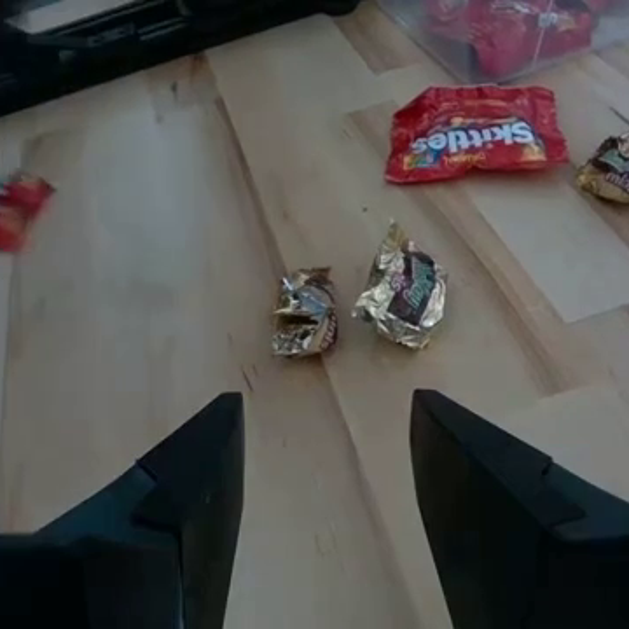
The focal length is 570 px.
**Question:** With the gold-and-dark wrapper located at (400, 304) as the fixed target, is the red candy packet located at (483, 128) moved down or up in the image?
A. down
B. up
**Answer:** A

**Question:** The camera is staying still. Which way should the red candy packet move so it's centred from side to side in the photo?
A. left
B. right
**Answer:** A

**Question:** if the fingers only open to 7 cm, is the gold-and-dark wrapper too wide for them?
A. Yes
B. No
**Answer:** B

